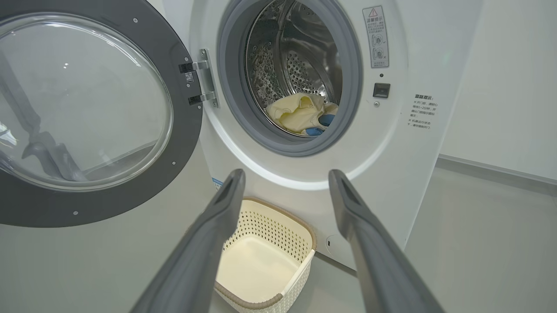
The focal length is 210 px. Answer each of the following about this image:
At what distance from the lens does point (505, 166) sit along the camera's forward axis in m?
0.787

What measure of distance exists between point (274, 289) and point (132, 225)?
0.595 m

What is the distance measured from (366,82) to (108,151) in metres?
0.506

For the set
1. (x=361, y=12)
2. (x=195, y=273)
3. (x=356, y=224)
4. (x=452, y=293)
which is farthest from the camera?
(x=452, y=293)

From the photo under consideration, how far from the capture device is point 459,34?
0.783ft

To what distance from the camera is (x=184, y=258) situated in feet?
0.209

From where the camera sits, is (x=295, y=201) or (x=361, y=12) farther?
(x=295, y=201)

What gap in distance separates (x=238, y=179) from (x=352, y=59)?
32.2 cm

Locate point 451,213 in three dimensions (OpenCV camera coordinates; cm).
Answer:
(61.5, 14.2, 74.1)

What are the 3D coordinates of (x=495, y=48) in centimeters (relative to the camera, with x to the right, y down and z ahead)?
(71.7, -41.2, 65.8)

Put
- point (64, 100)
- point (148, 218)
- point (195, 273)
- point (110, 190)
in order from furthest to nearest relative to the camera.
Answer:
point (148, 218) > point (110, 190) > point (64, 100) > point (195, 273)

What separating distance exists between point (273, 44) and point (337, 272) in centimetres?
78.5

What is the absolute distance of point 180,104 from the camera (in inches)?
19.40

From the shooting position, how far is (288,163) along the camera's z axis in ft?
1.705

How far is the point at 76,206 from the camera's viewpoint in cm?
39.5

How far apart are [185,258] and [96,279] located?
0.796 metres

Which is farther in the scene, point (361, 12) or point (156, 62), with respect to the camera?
point (156, 62)

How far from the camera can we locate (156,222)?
795 millimetres

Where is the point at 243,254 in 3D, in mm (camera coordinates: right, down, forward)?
(-107, 249, 653)

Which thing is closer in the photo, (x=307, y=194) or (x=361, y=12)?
(x=361, y=12)

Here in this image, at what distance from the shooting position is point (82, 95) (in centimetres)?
37.4

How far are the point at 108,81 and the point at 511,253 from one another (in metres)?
1.105

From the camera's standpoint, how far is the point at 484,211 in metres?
0.734
